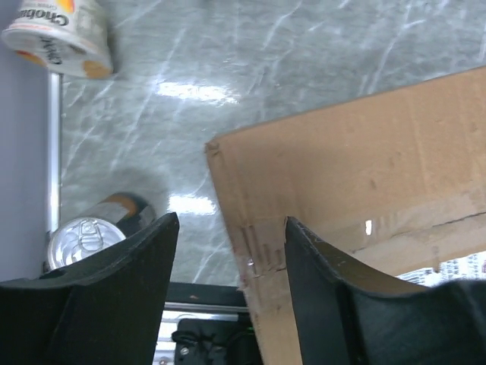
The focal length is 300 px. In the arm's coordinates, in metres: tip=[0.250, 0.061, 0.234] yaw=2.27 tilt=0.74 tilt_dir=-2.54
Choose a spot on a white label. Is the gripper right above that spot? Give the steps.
White label: at (469, 268)
Spot straight below the gripper: (227, 204)
Gap right in the picture ≈ 0.175 m
Gap up in the picture ≈ -0.049 m
Picture right, in the arm's axes = (cos(yaw), sin(yaw)) = (cos(2.27), sin(2.27)) = (-0.644, 0.765)
Picture up, in the arm's axes = (-sin(yaw), cos(yaw)) = (-0.765, -0.644)
Move = gap right · picture right + gap up · picture up = 0.175 · (-0.644, 0.765) + (-0.049) · (-0.765, -0.644) = (-0.075, 0.165) m
Goal = tip + move = (0.250, 0.061) + (-0.075, 0.165) = (0.175, 0.226) m
Distance to move = √((-0.075)² + 0.165²) = 0.181 m
Lined up (within 0.02 m)? 0.181 ≥ 0.02, so no
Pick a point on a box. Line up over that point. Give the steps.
Box: at (382, 172)
Spot straight below the gripper: (227, 204)
Gap right in the picture ≈ 0.100 m
Gap up in the picture ≈ 0.020 m
Picture right, in the arm's axes = (cos(yaw), sin(yaw)) = (cos(2.27), sin(2.27)) = (-0.644, 0.765)
Picture up, in the arm's axes = (-sin(yaw), cos(yaw)) = (-0.765, -0.644)
Move = gap right · picture right + gap up · picture up = 0.100 · (-0.644, 0.765) + 0.020 · (-0.765, -0.644) = (-0.080, 0.064) m
Goal = tip + move = (0.250, 0.061) + (-0.080, 0.064) = (0.170, 0.125) m
Distance to move = √((-0.080)² + 0.064²) = 0.102 m
Lined up before the move (within 0.02 m)? 0.102 ≥ 0.02, so no
